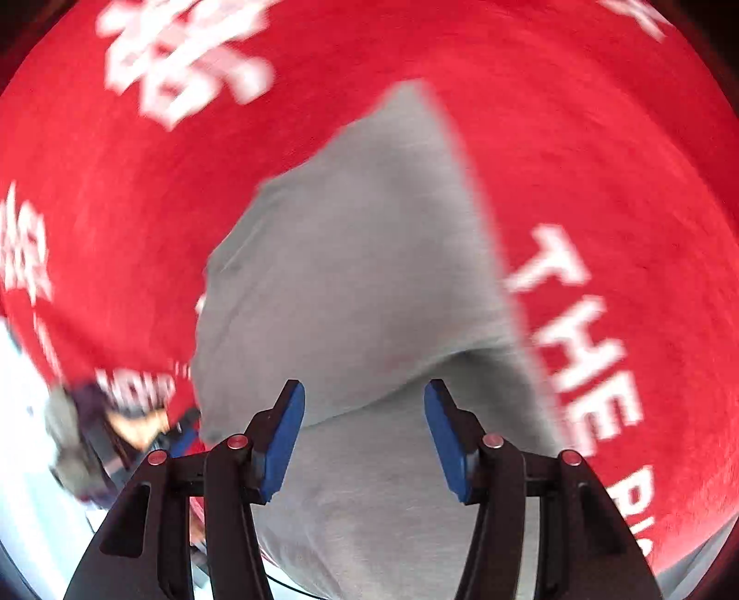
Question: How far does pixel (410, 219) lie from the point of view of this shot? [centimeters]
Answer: Looks like 14.9 centimeters.

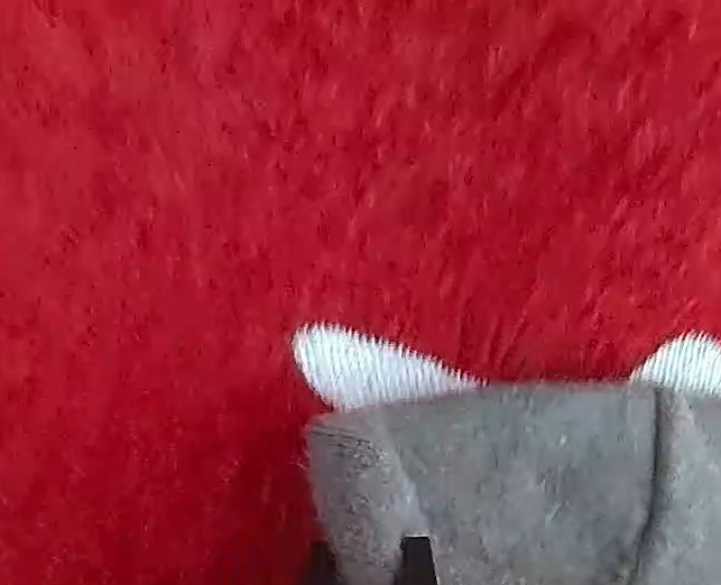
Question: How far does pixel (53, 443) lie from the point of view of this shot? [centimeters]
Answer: Looks like 15.1 centimeters.

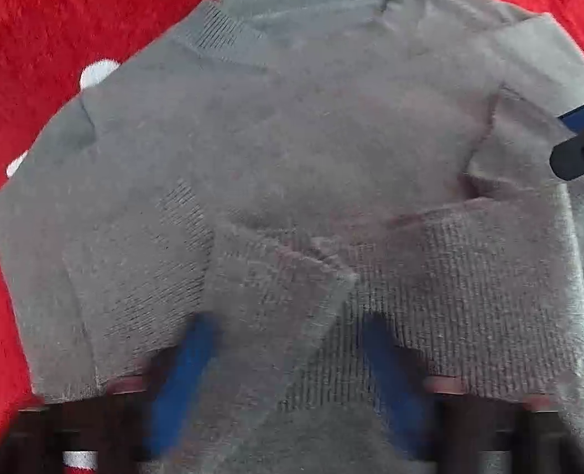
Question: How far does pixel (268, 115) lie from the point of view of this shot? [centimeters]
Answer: Looks like 17.1 centimeters.

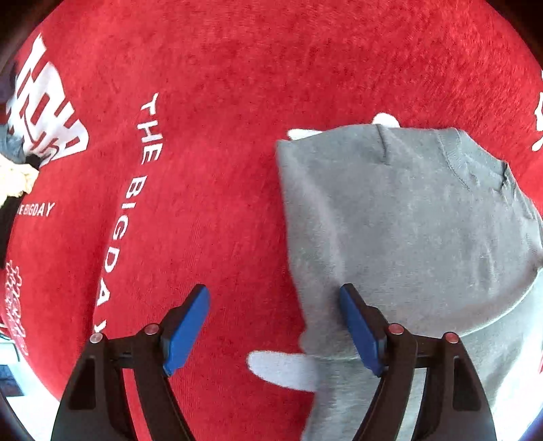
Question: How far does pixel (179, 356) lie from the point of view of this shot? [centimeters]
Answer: Looks like 7.7 centimeters.

